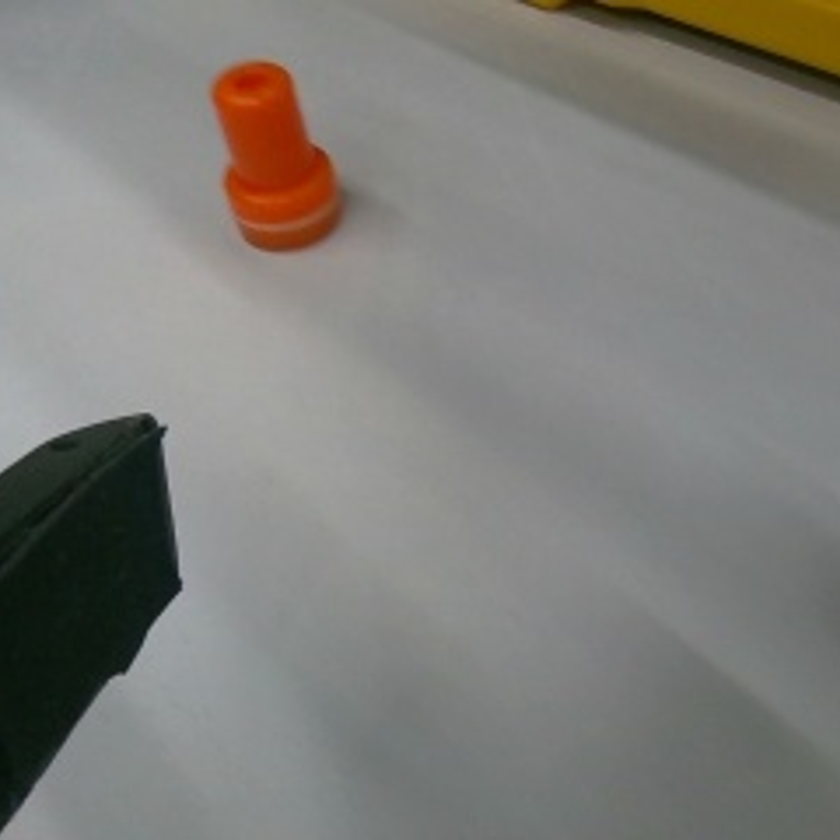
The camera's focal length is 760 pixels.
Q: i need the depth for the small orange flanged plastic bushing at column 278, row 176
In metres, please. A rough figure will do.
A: 0.17
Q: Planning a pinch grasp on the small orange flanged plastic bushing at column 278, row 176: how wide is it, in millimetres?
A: 19
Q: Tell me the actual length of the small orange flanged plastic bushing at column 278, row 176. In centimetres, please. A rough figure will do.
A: 4
